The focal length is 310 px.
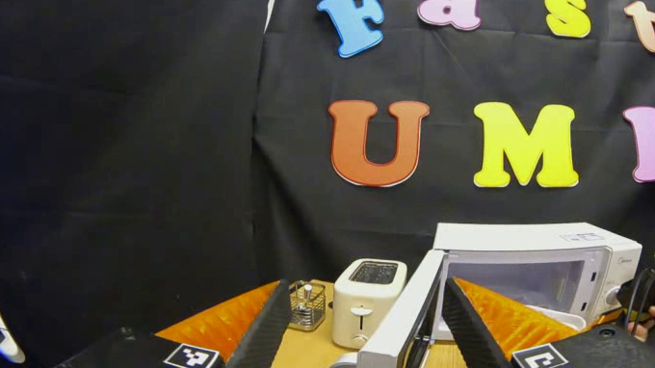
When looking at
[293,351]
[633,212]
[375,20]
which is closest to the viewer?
[293,351]

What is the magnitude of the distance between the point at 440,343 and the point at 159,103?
0.922m

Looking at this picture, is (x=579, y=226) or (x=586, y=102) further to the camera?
(x=586, y=102)

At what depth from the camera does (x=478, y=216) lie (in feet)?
2.584

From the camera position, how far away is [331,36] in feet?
3.115

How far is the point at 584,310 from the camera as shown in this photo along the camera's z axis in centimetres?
36.5

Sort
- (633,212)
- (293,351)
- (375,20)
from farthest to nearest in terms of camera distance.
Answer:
(375,20), (633,212), (293,351)

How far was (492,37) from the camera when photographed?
2.538 feet

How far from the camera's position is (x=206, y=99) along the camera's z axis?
0.838 meters

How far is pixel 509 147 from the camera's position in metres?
0.763

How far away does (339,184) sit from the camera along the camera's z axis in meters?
0.918

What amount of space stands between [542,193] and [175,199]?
3.393 ft

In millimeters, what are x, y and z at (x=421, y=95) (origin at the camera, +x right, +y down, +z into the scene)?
(278, -299, 855)

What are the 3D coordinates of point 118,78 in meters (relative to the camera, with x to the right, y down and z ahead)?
(-0.555, -0.278, 0.617)

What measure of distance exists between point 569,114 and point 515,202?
36.0 cm

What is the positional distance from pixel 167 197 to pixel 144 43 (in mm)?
474

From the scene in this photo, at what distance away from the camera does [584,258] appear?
0.372 meters

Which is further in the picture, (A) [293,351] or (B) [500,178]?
(B) [500,178]

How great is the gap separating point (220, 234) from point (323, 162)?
0.412 metres

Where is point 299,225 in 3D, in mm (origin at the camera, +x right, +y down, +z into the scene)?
(-93, 152, 974)

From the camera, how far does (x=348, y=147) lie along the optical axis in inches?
35.92

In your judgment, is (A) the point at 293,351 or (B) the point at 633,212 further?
(B) the point at 633,212

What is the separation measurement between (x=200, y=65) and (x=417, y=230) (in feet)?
2.759
